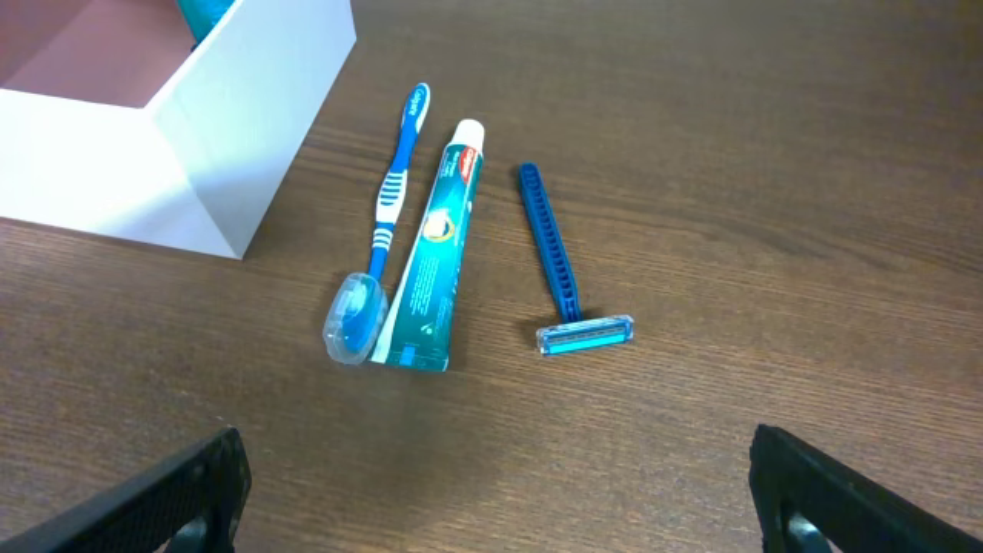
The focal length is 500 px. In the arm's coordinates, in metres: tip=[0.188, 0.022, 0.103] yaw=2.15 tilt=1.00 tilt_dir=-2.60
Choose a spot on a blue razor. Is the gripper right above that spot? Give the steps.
Blue razor: pixel (581, 335)
Spot straight below the gripper: (469, 525)
Gap right in the image ≈ 0.047 m
Gap up in the image ≈ 0.073 m
Image right, in the arm's axes = (cos(yaw), sin(yaw)) = (cos(2.15), sin(2.15)) = (-0.547, 0.837)
Image up, in the arm's axes = (-sin(yaw), cos(yaw)) = (-0.837, -0.547)
Move = gap right × image right + gap up × image up = 0.047 × (-0.547, 0.837) + 0.073 × (-0.837, -0.547) = (-0.087, -0.001) m
Target = tip + move = (0.188, 0.022) + (-0.087, -0.001) = (0.101, 0.021) m
Length of the move = √((-0.087)² + (-0.001)²) = 0.087 m
Lined up (within 0.02 m)? 0.087 ≥ 0.02, so no
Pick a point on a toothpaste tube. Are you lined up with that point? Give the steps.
Toothpaste tube: pixel (415, 338)
Spot straight below the gripper: (469, 525)
Gap right in the image ≈ -0.025 m
Gap up in the image ≈ 0.073 m
Image right, in the arm's axes = (cos(yaw), sin(yaw)) = (cos(2.15), sin(2.15)) = (-0.547, 0.837)
Image up, in the arm's axes = (-sin(yaw), cos(yaw)) = (-0.837, -0.547)
Move = gap right × image right + gap up × image up = -0.025 × (-0.547, 0.837) + 0.073 × (-0.837, -0.547) = (-0.047, -0.061) m
Target = tip + move = (0.188, 0.022) + (-0.047, -0.061) = (0.141, -0.039) m
Length of the move = √((-0.047)² + (-0.061)²) = 0.077 m
Lined up (within 0.02 m)? 0.077 ≥ 0.02, so no
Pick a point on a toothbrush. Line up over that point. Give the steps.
Toothbrush: pixel (360, 306)
Spot straight below the gripper: (469, 525)
Gap right in the image ≈ -0.049 m
Gap up in the image ≈ 0.082 m
Image right, in the arm's axes = (cos(yaw), sin(yaw)) = (cos(2.15), sin(2.15)) = (-0.547, 0.837)
Image up, in the arm's axes = (-sin(yaw), cos(yaw)) = (-0.837, -0.547)
Move = gap right × image right + gap up × image up = -0.049 × (-0.547, 0.837) + 0.082 × (-0.837, -0.547) = (-0.042, -0.086) m
Target = tip + move = (0.188, 0.022) + (-0.042, -0.086) = (0.146, -0.064) m
Length of the move = √((-0.042)² + (-0.086)²) = 0.096 m
Lined up already (within 0.02 m)? 0.096 ≥ 0.02, so no
